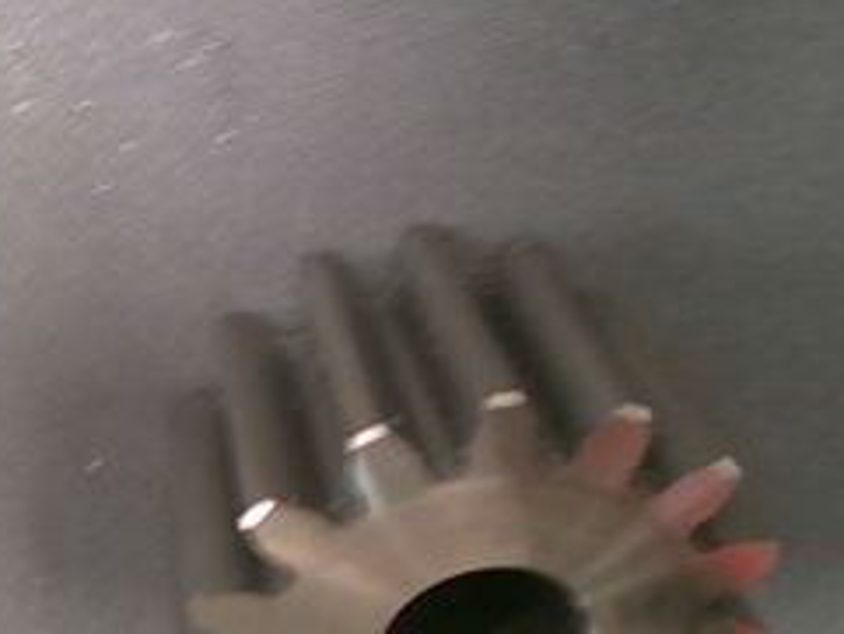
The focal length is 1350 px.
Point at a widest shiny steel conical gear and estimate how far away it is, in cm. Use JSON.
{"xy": [436, 460], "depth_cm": 8.6}
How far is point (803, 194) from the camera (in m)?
0.11
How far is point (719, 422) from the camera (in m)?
0.12
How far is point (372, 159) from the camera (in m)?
0.10
